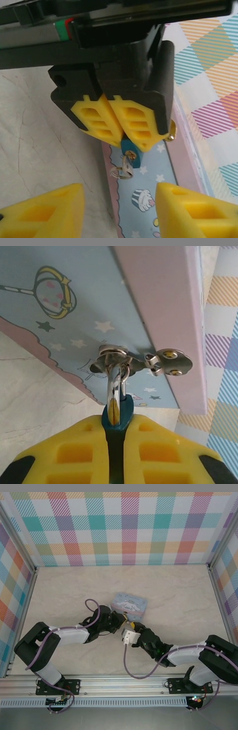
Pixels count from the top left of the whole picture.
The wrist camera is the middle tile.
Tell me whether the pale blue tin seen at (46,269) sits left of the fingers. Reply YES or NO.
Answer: YES
